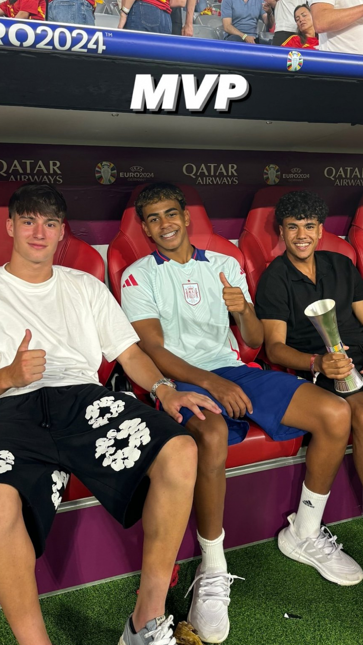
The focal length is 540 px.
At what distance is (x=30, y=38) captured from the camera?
1.38m

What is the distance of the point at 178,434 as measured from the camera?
135cm

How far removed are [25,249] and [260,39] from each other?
1.07 meters

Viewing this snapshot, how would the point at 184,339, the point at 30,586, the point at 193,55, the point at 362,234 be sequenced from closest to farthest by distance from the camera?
the point at 30,586, the point at 193,55, the point at 184,339, the point at 362,234

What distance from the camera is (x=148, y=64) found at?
1573 millimetres

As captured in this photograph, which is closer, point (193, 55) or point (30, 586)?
point (30, 586)

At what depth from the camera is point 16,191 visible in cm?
168

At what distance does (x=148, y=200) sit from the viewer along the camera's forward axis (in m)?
1.95

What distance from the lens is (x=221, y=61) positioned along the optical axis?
1626mm

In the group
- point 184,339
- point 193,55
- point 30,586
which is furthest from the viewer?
point 184,339

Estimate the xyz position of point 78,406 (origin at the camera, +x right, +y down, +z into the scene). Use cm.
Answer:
(-29, 23, 150)

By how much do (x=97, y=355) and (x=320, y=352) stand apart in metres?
0.88

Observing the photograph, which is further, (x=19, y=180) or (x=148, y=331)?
(x=19, y=180)

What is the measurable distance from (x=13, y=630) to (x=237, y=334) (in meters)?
1.26

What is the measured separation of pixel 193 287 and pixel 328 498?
2.85 ft

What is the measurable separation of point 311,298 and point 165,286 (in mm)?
573

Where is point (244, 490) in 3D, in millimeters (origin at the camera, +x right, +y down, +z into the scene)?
(204, 541, 1741)

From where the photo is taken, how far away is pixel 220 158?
2.61 meters

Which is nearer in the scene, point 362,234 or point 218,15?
point 218,15

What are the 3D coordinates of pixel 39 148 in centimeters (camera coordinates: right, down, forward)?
(-60, -74, 227)

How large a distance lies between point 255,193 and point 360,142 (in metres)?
0.71

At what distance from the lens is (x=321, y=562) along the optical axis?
5.55 ft

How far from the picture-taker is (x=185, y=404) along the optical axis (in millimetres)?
1519
